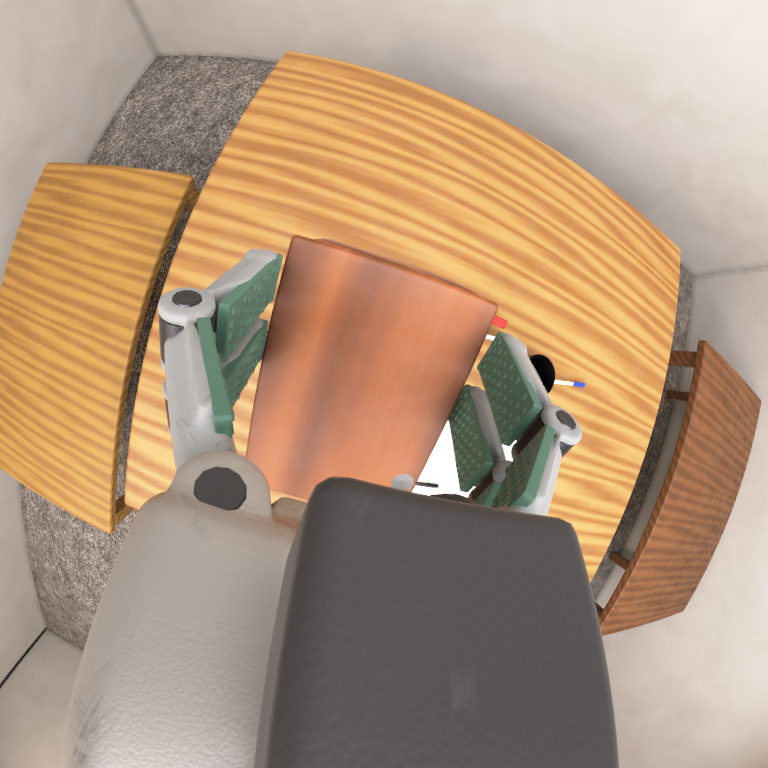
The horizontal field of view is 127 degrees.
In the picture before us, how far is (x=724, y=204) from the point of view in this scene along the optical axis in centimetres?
108.3

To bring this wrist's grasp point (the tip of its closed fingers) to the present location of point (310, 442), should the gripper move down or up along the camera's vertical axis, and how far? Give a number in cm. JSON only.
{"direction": "down", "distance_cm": 4.0}

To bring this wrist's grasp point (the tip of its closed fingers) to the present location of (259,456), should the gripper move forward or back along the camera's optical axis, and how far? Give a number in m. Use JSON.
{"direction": "forward", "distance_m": 0.031}

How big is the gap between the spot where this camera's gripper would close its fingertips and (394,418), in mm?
36

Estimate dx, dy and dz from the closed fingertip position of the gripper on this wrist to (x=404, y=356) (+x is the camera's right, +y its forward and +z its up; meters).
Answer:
(0.013, 0.010, 0.000)

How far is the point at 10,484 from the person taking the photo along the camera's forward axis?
1.140m

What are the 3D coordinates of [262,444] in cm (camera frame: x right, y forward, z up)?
(-6.1, 16.3, -3.0)

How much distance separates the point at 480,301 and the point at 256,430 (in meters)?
0.119

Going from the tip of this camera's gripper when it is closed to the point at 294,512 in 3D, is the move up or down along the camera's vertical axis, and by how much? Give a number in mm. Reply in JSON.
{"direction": "down", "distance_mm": 32}

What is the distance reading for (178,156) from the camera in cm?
127.9

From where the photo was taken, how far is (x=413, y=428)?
6.31 inches

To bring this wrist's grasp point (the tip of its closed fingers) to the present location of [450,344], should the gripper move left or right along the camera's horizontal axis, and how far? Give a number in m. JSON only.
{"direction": "right", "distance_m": 0.032}

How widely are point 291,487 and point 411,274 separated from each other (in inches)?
4.86

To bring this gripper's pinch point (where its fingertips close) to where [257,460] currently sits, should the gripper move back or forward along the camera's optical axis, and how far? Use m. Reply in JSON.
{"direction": "forward", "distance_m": 0.032}

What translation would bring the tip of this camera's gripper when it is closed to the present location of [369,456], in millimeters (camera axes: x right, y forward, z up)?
(-3, 31, -47)

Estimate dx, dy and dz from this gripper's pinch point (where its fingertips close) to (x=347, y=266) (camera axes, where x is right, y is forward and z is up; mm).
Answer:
(-10, -6, 35)

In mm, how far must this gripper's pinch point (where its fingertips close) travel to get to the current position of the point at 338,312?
23

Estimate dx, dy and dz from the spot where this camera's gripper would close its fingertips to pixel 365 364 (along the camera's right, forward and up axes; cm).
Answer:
(-0.4, 1.1, -0.3)

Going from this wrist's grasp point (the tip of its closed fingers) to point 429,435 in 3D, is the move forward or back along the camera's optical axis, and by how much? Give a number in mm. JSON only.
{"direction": "forward", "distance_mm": 27}

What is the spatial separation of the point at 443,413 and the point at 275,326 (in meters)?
0.084
